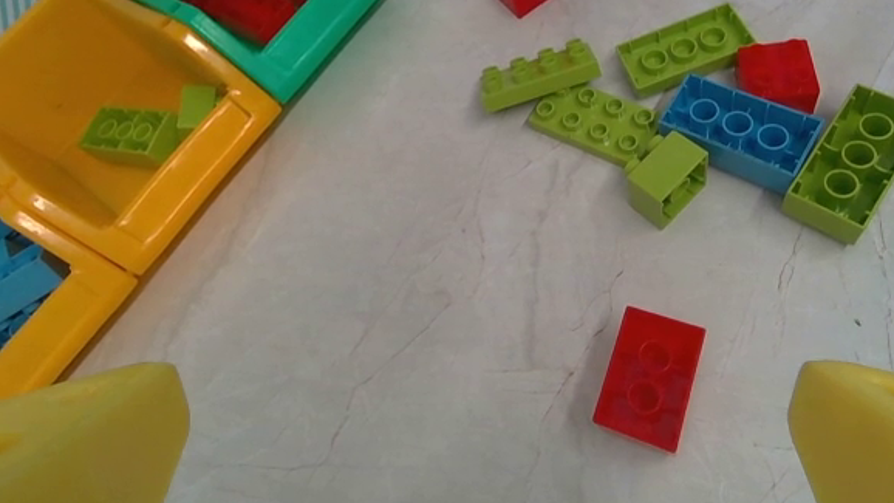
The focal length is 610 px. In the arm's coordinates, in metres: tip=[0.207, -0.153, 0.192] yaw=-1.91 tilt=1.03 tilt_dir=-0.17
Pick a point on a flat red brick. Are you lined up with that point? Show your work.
Flat red brick: at (650, 378)
Where the gripper would land if lowered straight down: (611, 481)
Error right in the picture: about 0.021 m
Error up in the picture: about 0.033 m
Picture right, in the arm's axes = (cos(yaw), sin(yaw)) = (cos(-1.91), sin(-1.91)) = (-0.333, -0.943)
Picture up, in the arm's axes = (-sin(yaw), cos(yaw)) = (0.943, -0.333)
Move = error right * picture right + error up * picture up = 0.021 * (-0.333, -0.943) + 0.033 * (0.943, -0.333) = (0.024, -0.031) m
New position = tip + move = (0.207, -0.153) + (0.024, -0.031) = (0.231, -0.184) m
Length of the move = sqrt(0.024^2 + (-0.031)^2) = 0.039 m
Lined up (within 0.02 m)? 0.039 >= 0.02, so no
